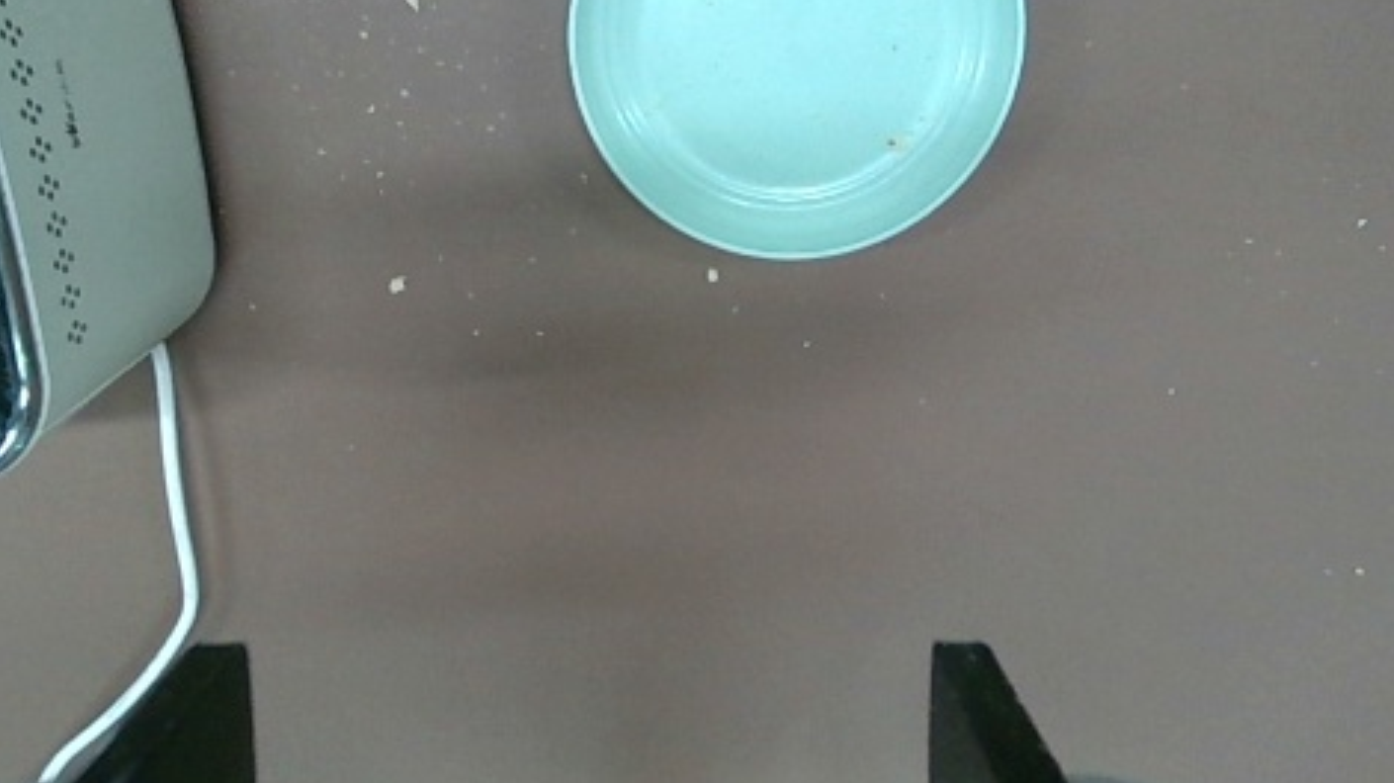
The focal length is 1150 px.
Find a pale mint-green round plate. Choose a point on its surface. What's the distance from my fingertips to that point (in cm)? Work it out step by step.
Where the fingertips would meet: pixel (595, 666), depth ≈ 16.4 cm
Pale mint-green round plate: pixel (799, 19), depth ≈ 51.7 cm
Forward = object depth - fingertip depth = 51.7 - 16.4 = 35.3 cm
Right of the fingertips ≈ 6.9 cm
Down from the fingertips ≈ -15.8 cm
Total distance = √(forward² + right² + down²) = √(35.3² + 6.9² + (-15.8)²) = 39.3 cm
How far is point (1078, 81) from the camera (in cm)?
52.9
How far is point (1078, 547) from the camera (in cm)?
59.2
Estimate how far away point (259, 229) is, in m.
0.546
